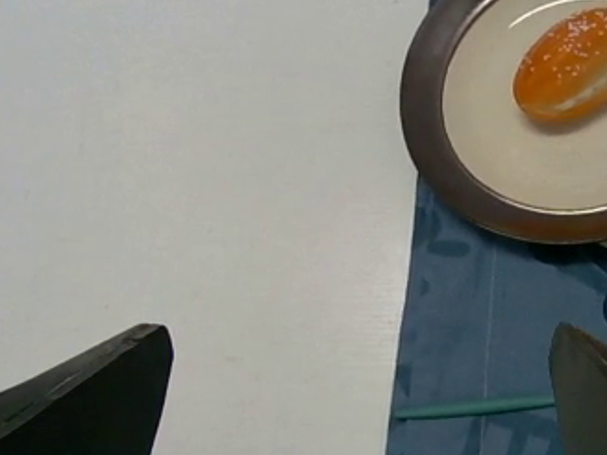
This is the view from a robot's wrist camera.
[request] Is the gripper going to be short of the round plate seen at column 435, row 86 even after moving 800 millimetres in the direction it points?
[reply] No
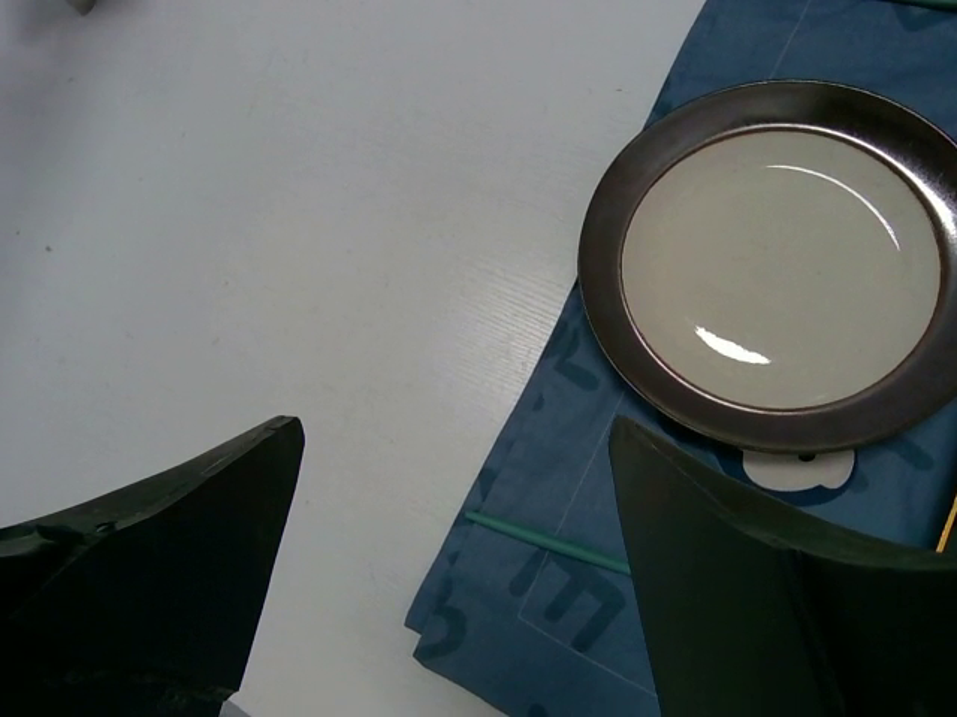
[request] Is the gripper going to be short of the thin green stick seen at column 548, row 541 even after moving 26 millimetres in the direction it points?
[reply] Yes
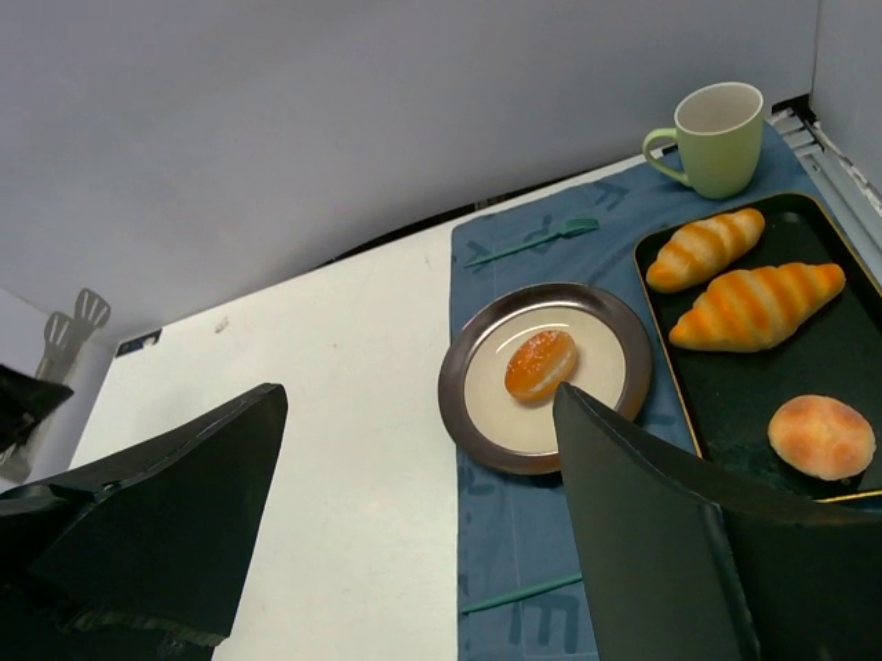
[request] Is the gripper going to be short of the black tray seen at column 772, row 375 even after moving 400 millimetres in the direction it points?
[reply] No
